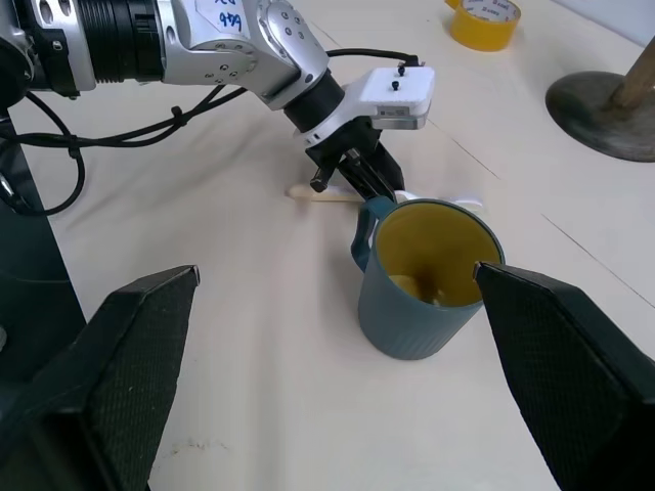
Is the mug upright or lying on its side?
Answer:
The mug is standing upright.
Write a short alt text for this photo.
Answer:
A robot arm reaches down beside a blue-grey mug with a yellow inside on a white table, with the dark jaws of a gripper in the foreground.
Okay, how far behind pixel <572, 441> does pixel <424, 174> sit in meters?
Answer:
Approx. 0.352 m
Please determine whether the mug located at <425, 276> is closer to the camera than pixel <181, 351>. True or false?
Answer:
False
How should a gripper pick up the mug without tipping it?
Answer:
Close the jaws gently on opposite sides of its body, clear of the handle and the other robot arm, and lift it straight up.
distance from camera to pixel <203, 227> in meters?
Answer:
Approx. 0.358 m
